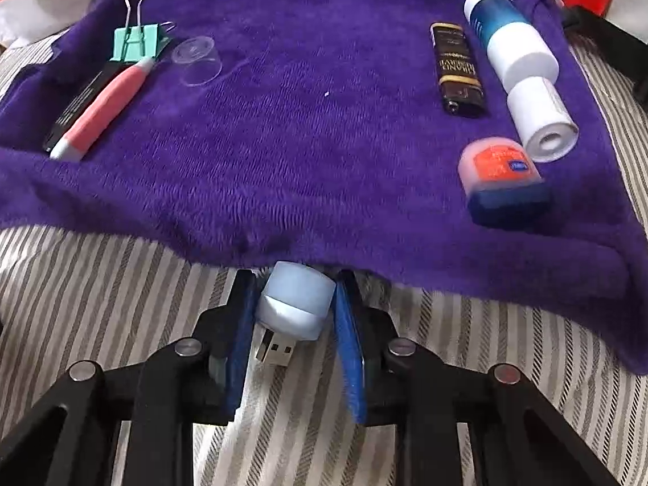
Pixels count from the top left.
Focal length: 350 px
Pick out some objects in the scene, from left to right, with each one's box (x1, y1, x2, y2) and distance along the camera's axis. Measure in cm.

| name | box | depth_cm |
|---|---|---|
| pink marker | [50, 58, 155, 162] | 16.5 |
| clear plastic cap | [171, 36, 222, 87] | 18.0 |
| white paper roll | [507, 76, 579, 162] | 12.2 |

